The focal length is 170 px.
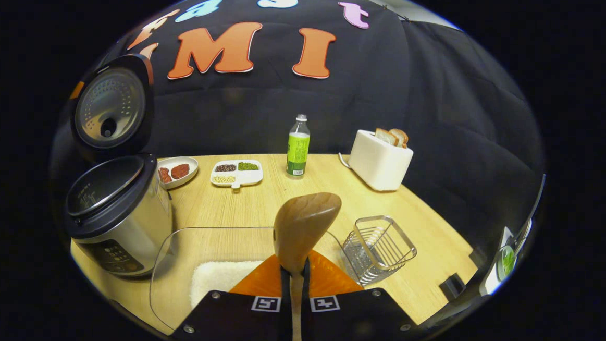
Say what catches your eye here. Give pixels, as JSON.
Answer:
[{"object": "wire chopstick holder", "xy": [379, 247]}, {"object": "wooden spoon", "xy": [304, 229]}, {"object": "clear rice tray", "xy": [168, 269]}, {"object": "rice cooker", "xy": [115, 216]}, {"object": "table", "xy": [428, 247]}]

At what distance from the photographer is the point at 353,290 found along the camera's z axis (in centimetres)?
7.2

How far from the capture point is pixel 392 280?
196 millimetres

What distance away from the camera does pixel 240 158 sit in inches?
24.40

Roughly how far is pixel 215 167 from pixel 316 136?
45.5cm

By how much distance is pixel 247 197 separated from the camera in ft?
1.29

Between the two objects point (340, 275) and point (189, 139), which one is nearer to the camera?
point (340, 275)

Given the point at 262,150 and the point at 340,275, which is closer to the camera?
the point at 340,275

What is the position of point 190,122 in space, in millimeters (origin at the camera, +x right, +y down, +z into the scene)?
(-459, -232, 549)

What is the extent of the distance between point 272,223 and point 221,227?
0.10 meters

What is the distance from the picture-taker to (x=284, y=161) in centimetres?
62.6

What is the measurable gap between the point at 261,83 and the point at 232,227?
0.59 m

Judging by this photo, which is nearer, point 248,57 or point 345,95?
point 248,57

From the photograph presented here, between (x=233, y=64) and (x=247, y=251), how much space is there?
2.256 ft

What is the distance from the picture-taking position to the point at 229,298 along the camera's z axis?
54mm

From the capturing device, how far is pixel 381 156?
449 millimetres

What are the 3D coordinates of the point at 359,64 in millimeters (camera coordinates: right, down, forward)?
(273, -564, 601)

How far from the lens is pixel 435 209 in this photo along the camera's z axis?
2.148 ft
